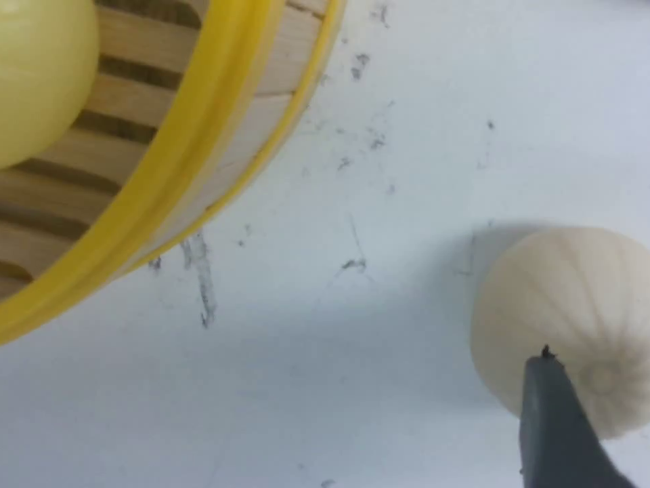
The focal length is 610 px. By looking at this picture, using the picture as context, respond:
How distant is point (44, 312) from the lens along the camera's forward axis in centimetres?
12.5

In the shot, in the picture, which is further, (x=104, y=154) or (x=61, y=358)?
(x=61, y=358)

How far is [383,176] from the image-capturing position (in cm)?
16.6

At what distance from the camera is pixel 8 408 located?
0.212m

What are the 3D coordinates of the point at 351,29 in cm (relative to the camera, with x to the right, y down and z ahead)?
(0.7, -5.5, 15.9)

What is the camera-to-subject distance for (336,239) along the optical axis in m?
0.173

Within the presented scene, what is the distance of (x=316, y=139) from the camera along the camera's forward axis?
16.8 centimetres

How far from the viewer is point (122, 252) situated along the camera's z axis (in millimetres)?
122

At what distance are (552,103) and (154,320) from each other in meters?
0.130

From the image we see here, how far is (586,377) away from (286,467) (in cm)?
10.5

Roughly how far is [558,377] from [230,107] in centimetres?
7.3

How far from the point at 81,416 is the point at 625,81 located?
0.622ft

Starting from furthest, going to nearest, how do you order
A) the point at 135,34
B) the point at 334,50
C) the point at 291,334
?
the point at 291,334
the point at 334,50
the point at 135,34

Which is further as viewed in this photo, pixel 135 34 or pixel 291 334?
pixel 291 334

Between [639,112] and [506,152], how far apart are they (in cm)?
3.3

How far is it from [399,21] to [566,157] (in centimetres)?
5.5

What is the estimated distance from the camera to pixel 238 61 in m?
0.105

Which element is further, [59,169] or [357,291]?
[357,291]

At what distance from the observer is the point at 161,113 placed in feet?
0.461

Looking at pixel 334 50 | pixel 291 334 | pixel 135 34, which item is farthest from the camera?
pixel 291 334

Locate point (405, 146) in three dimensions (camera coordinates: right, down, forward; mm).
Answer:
(22, -26, 163)

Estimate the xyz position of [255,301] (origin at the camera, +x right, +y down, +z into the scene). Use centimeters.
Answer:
(-2.0, 1.7, 18.3)

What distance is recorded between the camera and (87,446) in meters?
0.209
